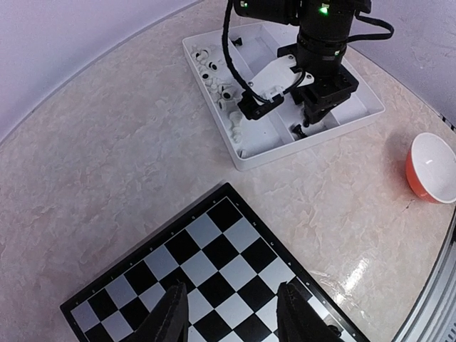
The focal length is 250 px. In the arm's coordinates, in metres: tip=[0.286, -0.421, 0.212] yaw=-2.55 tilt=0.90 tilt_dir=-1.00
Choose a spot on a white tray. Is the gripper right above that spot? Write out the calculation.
White tray: pixel (269, 140)
Spot straight below the gripper: (227, 288)
Error right in the picture: about 0.064 m
Error up in the picture: about 0.199 m
Picture right, in the arm's axes = (cos(yaw), sin(yaw)) = (cos(-2.55), sin(-2.55)) = (-0.830, -0.558)
Picture up, in the arm's axes = (-sin(yaw), cos(yaw)) = (0.558, -0.830)
Move = error right * picture right + error up * picture up = 0.064 * (-0.830, -0.558) + 0.199 * (0.558, -0.830) = (0.058, -0.201) m
Goal = tip + move = (0.286, -0.421) + (0.058, -0.201) = (0.344, -0.622) m
Distance to move = sqrt(0.058^2 + (-0.201)^2) = 0.209 m
Lined up (within 0.02 m)? 0.209 >= 0.02, so no
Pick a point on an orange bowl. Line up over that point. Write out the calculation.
Orange bowl: pixel (431, 159)
Spot straight below the gripper: (227, 288)
Error right in the picture: about 0.337 m
Error up in the picture: about 0.155 m
Picture right, in the arm's axes = (cos(yaw), sin(yaw)) = (cos(-2.55), sin(-2.55)) = (-0.830, -0.558)
Picture up, in the arm's axes = (-sin(yaw), cos(yaw)) = (0.558, -0.830)
Move = error right * picture right + error up * picture up = 0.337 * (-0.830, -0.558) + 0.155 * (0.558, -0.830) = (-0.193, -0.317) m
Goal = tip + move = (0.286, -0.421) + (-0.193, -0.317) = (0.093, -0.738) m
Distance to move = sqrt((-0.193)^2 + (-0.317)^2) = 0.371 m
Lined up before the move (within 0.02 m)? 0.371 >= 0.02, so no
